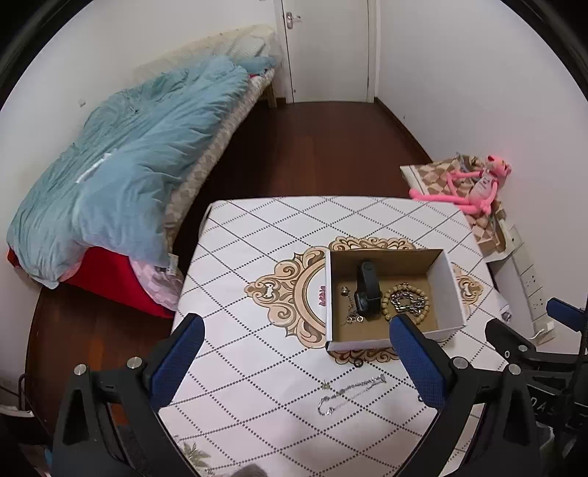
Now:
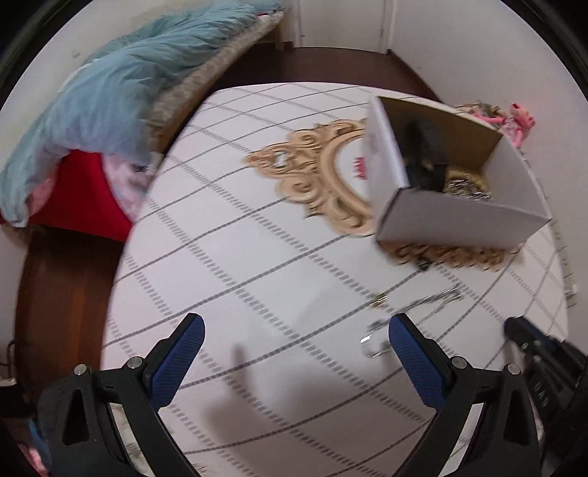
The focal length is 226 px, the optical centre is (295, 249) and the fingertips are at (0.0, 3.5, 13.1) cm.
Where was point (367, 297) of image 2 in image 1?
[320, 383]
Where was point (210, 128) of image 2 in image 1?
[217, 252]
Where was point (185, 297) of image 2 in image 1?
[215, 381]
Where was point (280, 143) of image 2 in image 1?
[268, 275]
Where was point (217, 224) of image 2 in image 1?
[231, 338]
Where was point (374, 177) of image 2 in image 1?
[326, 312]
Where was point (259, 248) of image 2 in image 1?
[258, 355]
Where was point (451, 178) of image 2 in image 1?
[394, 292]
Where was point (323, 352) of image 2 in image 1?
[295, 412]
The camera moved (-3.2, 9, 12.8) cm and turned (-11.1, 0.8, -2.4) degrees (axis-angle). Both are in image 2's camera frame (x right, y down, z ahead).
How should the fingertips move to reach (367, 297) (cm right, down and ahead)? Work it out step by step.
Same point in image 1: (320, 383)
Lens distortion: noticeable, but triangulation still works here
Corrected for the turn = (320, 383) rotated by (11.1, -0.8, 2.4) degrees = (310, 330)
Shift in x = 310 - 367 = -57 px
Pixels from centre = 310 - 295 = 15 px
Depth = (focal length * move right - pixels from centre * move ahead) / shift = (226 * (-3.2) - 15 * 12.8) / (-57) = (-723.2 - 192) / (-57) = -915.2 / (-57) = 16.1 cm
Right of the camera ~ 5.4 cm
Down from the camera ~ 3.6 cm
Offset = (right, down, depth) - fingertips = (5.4, 3.6, 16.1) - (0.0, 3.5, 13.1) = (5.4, 0.1, 3.0) cm
If I closed now, would that point be between the fingertips? no
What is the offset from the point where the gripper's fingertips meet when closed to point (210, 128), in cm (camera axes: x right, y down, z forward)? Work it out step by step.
Same point in image 1: (217, 252)
Lens distortion: too large to triangulate
Depth by eye ~ 26.3 cm
Right of the camera ~ -11.7 cm
Down from the camera ~ -16.7 cm
Offset = (right, down, depth) - fingertips = (-11.7, -16.7, 26.3) - (0.0, 3.5, 13.1) = (-11.7, -20.2, 13.2) cm
If I closed now, would that point be between the fingertips? no
